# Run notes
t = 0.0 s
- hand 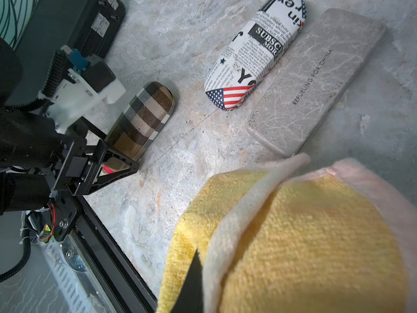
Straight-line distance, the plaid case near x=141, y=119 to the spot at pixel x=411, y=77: 13.5 inches.
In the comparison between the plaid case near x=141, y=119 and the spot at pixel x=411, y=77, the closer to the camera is the spot at pixel x=411, y=77.
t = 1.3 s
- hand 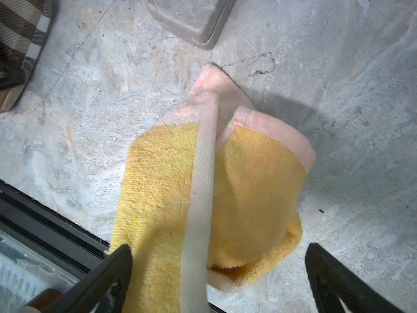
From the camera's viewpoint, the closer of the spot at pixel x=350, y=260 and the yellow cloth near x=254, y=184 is the yellow cloth near x=254, y=184.
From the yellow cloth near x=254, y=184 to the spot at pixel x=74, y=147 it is 9.4 inches.
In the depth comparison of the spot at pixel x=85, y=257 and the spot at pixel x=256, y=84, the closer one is the spot at pixel x=256, y=84.
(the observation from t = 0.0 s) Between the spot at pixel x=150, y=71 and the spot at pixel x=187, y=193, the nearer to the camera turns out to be the spot at pixel x=187, y=193.
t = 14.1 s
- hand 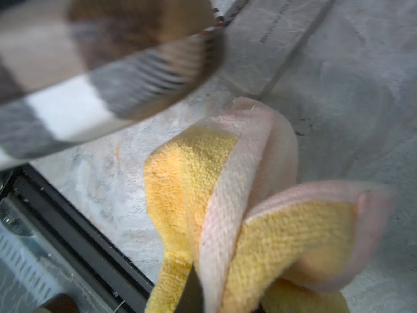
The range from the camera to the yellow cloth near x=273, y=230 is 2.3 inches.
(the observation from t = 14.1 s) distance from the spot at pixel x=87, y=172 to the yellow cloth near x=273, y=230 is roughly 11.5 inches
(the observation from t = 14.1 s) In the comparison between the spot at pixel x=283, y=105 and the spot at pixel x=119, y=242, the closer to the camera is the spot at pixel x=283, y=105.
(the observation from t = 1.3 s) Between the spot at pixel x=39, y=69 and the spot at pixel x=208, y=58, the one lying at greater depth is the spot at pixel x=39, y=69.
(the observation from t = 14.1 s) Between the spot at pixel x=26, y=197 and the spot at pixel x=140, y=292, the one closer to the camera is the spot at pixel x=140, y=292.
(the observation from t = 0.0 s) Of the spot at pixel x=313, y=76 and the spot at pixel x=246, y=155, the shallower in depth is the spot at pixel x=313, y=76.
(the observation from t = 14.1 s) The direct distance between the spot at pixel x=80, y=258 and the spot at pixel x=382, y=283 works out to 14.7 inches.
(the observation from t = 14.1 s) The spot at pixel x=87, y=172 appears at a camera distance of 10.6 inches.
